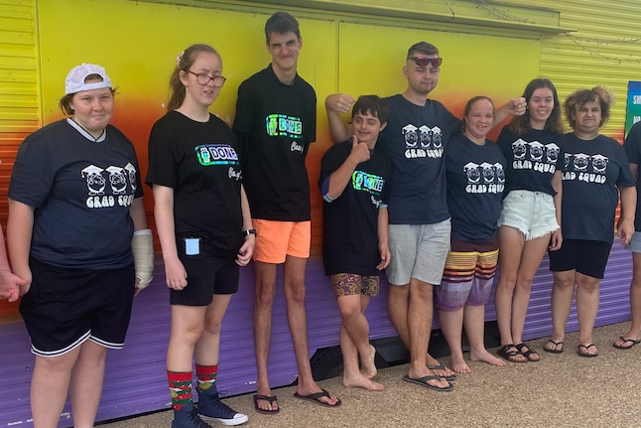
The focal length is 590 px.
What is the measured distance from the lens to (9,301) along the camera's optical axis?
2.59m

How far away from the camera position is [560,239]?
4206 millimetres

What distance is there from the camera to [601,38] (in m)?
4.79

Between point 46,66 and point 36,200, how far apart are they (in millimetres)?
770

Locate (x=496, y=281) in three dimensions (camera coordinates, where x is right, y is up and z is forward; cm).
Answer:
(132, -51, 449)

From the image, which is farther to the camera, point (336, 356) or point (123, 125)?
point (336, 356)

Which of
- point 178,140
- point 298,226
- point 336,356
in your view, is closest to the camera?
point 178,140

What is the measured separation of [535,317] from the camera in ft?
15.6

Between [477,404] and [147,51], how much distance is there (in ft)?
8.94

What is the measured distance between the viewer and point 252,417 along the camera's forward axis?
10.8 feet

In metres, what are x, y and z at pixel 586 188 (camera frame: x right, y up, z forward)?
(1.86, 0.18, 4.21)

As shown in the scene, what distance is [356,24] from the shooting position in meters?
3.74

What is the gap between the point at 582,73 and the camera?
15.5 feet

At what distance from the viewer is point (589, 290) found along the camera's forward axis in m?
4.41

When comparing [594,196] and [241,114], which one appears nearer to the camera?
[241,114]

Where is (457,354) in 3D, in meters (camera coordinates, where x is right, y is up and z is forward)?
(0.93, -0.95, 4.04)

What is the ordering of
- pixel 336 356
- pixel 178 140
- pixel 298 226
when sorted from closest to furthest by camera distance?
1. pixel 178 140
2. pixel 298 226
3. pixel 336 356

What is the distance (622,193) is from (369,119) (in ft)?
7.29

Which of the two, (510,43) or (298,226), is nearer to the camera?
(298,226)

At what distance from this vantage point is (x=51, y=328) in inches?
101

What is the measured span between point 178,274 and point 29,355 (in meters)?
0.94

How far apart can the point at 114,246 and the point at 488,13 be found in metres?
3.04

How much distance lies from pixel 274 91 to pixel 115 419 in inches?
78.9
